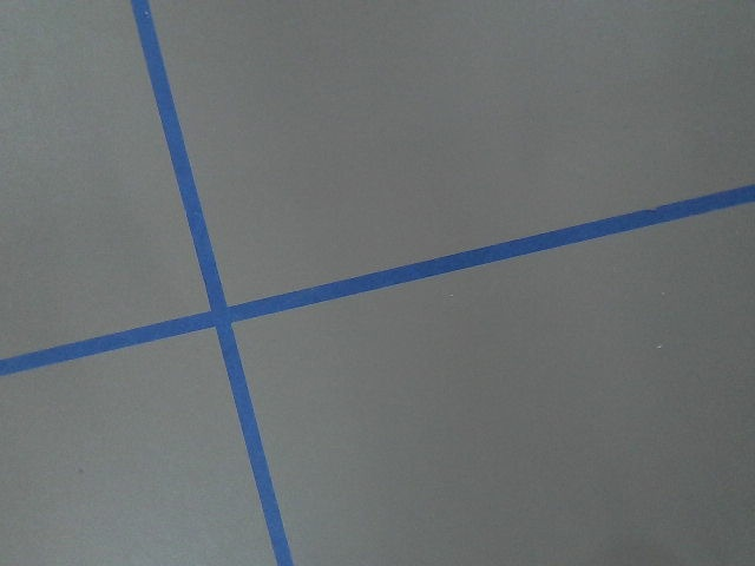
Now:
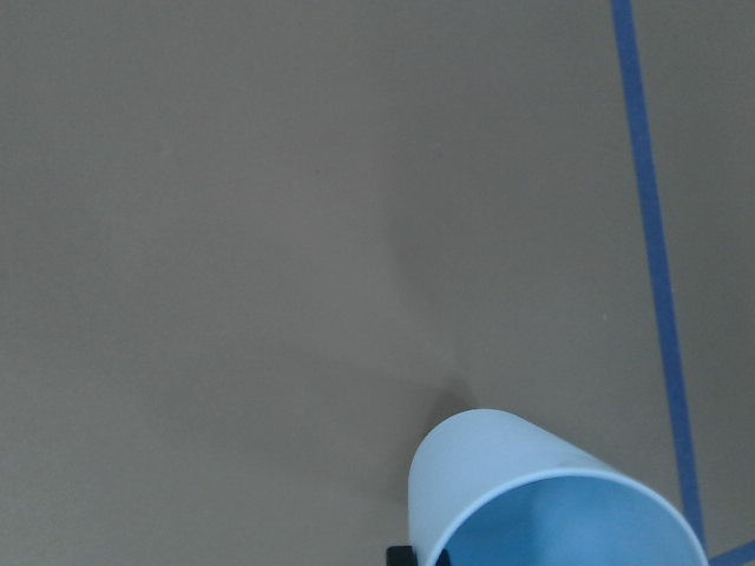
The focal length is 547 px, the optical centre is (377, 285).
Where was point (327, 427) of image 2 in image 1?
out of view
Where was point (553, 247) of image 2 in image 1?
out of view
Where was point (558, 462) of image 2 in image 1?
out of view
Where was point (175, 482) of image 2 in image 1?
out of view
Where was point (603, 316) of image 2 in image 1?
out of view
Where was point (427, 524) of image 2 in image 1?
out of view
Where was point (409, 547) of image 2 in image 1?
out of view
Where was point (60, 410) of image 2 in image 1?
out of view
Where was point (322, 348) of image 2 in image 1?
out of view
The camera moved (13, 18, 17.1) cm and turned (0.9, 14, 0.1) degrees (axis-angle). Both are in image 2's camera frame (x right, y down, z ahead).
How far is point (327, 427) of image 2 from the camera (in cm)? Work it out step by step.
In image 1: out of view, so can't triangulate
Depth ≈ 21.7 cm
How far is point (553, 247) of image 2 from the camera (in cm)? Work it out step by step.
In image 1: out of view, so can't triangulate
Depth ≈ 23.6 cm
